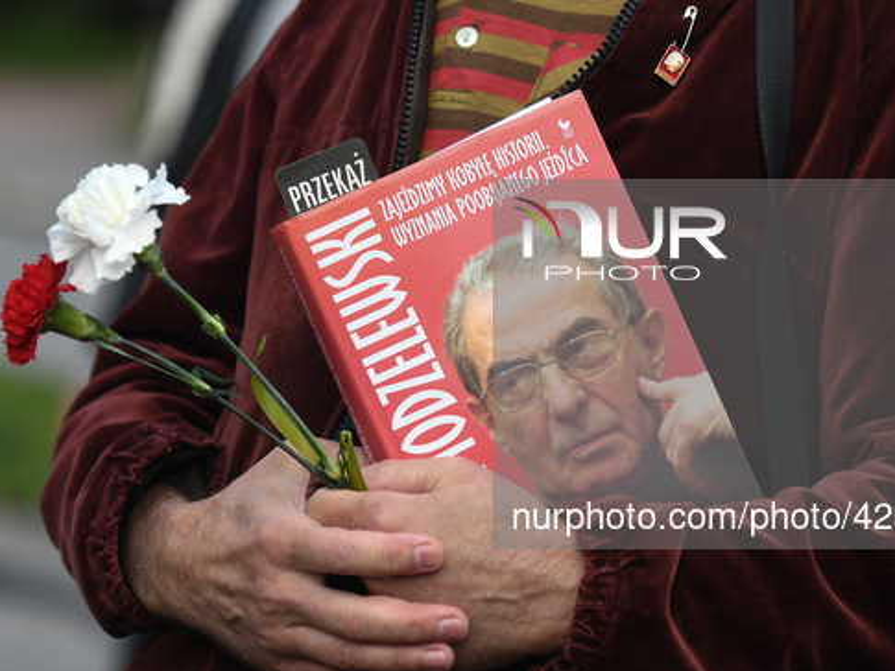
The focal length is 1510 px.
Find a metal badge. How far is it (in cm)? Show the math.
Location: (678, 52)
Opposite edges: (667, 82), (696, 6)
Size in the image = sqrt((696 - 667)**2 + (82 - 6)**2) = 81 px
Physical size ~ 4.1 cm
Depth = focal length * physical size / size in the image = 1510 * 4.1 / 81 = 76.4 cm
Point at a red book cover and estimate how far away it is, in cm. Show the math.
Location: (421, 258)
Opposite edges: (340, 388), (591, 115)
Size in the image = sqrt((591 - 340)**2 + (388 - 115)**2) = 371 px
Physical size ~ 17.4 cm
Depth = focal length * physical size / size in the image = 1510 * 17.4 / 371 = 70.8 cm
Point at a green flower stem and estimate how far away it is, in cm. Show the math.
Location: (213, 395)
Opposite edges: (115, 336), (338, 483)
Size in the image = sqrt((338 - 115)**2 + (483 - 336)**2) = 267 px
Physical size ~ 12.4 cm
Depth = focal length * physical size / size in the image = 1510 * 12.4 / 267 = 70.1 cm
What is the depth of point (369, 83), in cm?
83.5
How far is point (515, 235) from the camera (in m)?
0.715
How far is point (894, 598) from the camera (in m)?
0.680
